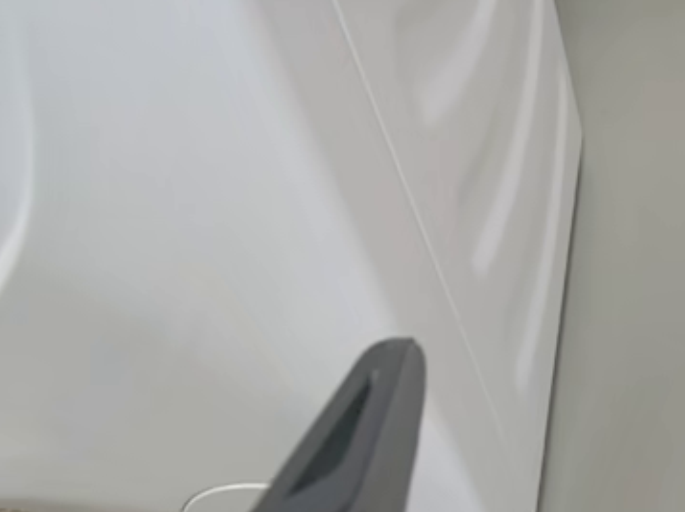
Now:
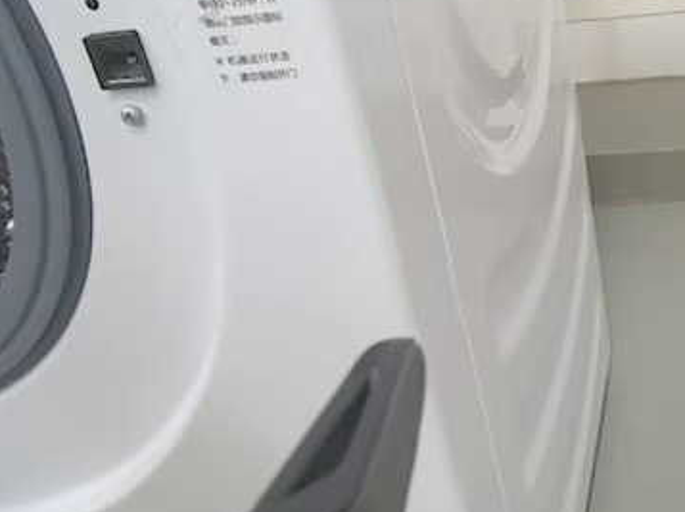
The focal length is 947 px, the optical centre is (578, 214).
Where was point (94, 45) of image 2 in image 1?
out of view
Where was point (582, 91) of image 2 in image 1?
out of view
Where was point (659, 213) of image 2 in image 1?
out of view
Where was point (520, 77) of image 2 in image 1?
out of view
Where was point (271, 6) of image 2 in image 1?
out of view
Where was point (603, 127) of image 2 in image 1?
out of view
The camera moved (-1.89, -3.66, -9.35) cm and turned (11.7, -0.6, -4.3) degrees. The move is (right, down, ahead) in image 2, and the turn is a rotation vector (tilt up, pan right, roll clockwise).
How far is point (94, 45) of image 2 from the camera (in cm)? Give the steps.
Same point in image 1: out of view, so can't triangulate
Depth by eye ~ 35.2 cm
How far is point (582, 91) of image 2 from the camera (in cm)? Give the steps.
Same point in image 1: out of view, so can't triangulate
Depth by eye ~ 127.1 cm
